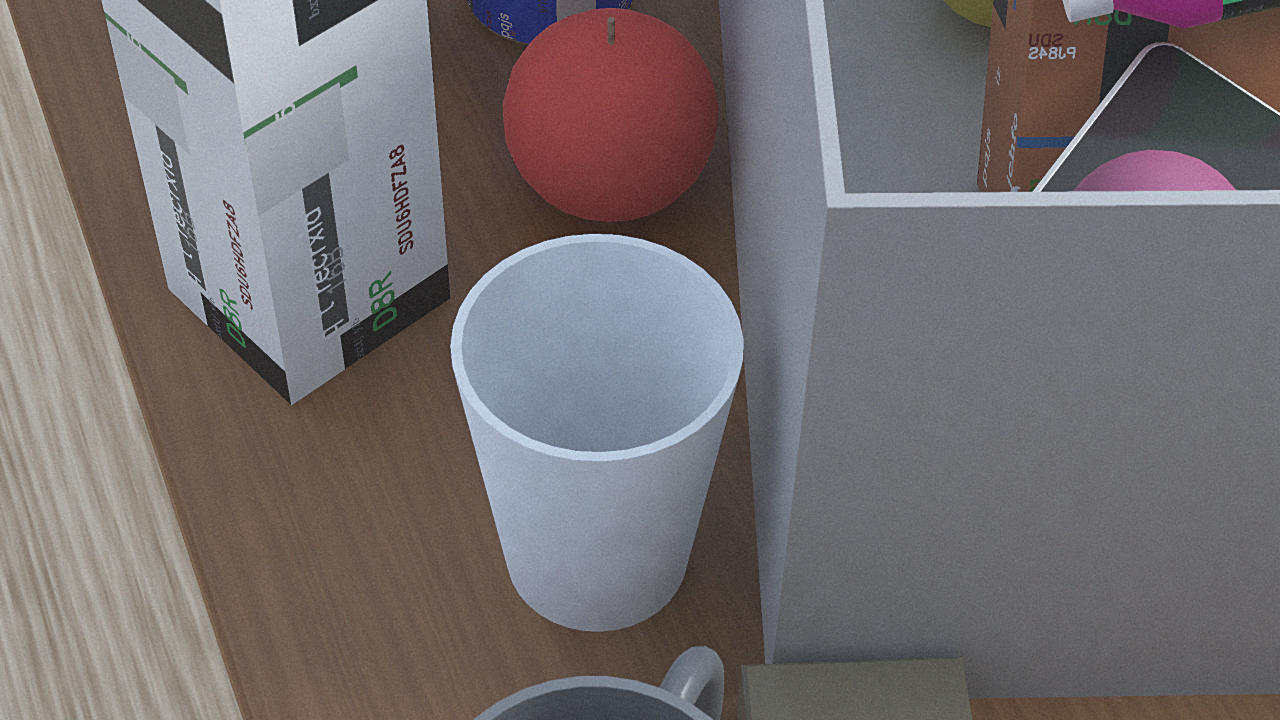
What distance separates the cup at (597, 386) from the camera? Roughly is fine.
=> Approximately 0.68 metres
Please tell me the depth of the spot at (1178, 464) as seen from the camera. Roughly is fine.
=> Approximately 0.58 metres
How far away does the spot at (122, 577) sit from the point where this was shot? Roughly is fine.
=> Approximately 1.71 metres
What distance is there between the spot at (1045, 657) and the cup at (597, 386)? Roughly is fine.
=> Approximately 0.16 metres
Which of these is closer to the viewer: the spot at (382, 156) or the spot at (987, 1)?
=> The spot at (382, 156)
